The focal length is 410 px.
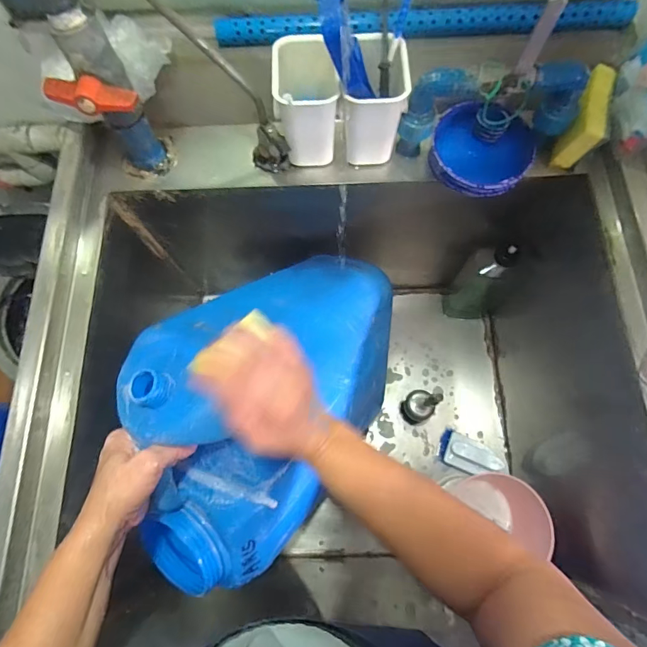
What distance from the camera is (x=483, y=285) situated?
0.743 m

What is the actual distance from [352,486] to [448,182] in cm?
37.3

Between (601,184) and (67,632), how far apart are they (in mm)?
697

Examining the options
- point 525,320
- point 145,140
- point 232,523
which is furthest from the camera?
point 525,320

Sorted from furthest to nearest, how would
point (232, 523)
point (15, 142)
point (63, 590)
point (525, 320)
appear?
point (525, 320), point (15, 142), point (232, 523), point (63, 590)

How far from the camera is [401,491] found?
36.9 centimetres

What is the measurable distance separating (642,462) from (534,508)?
0.198 meters

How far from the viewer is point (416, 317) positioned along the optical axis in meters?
0.858

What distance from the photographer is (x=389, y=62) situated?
0.444 meters

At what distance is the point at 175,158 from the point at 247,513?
0.453 metres

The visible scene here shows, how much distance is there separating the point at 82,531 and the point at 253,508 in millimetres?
168

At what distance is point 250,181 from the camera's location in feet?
1.746

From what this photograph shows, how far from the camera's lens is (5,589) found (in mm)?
383

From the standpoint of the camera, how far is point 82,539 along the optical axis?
338 millimetres

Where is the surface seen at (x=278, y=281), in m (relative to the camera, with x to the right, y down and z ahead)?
(-0.060, -0.057, 0.550)

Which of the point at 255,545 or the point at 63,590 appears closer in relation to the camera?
the point at 63,590

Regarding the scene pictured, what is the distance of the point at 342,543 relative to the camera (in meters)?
0.755

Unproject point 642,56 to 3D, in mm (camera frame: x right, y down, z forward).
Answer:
(360, -301, 462)

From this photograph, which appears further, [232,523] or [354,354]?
[354,354]

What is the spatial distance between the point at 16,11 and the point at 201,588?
2.312ft

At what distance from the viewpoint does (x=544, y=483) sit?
0.722 metres

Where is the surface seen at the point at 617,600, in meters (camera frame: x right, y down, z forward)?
(0.347, 0.327, 0.483)

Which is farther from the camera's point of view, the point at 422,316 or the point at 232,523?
the point at 422,316
